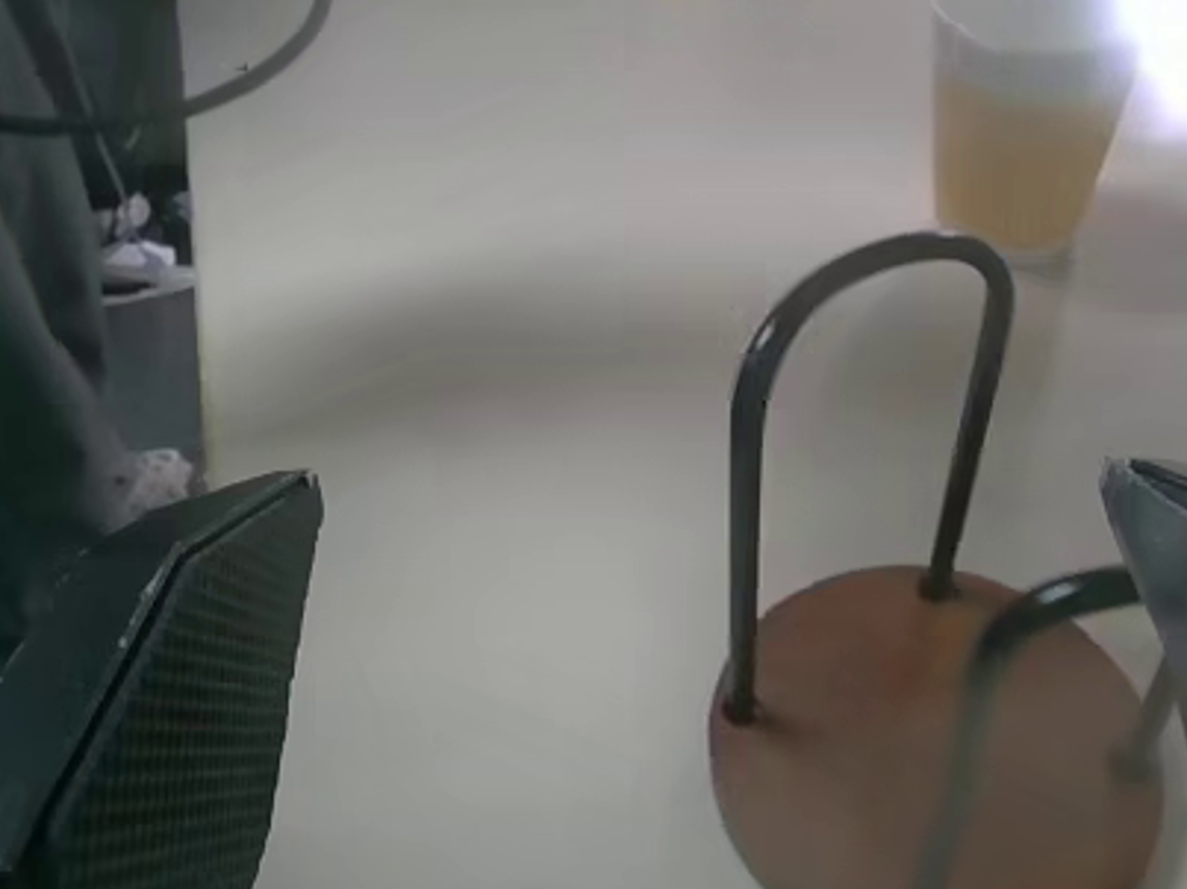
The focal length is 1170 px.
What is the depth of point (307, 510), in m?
0.10
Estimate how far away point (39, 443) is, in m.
0.84
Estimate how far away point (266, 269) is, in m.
0.45
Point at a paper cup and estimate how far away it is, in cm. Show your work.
Location: (1032, 45)
Edges: (936, 113), (1122, 110)
Size in pixels = sqrt((1122 - 936)**2 + (113 - 110)**2) = 186 px
Real size ~ 5.9 cm
Depth = focal length * real size / size in pixels = 1170 * 5.9 / 186 = 37.1 cm
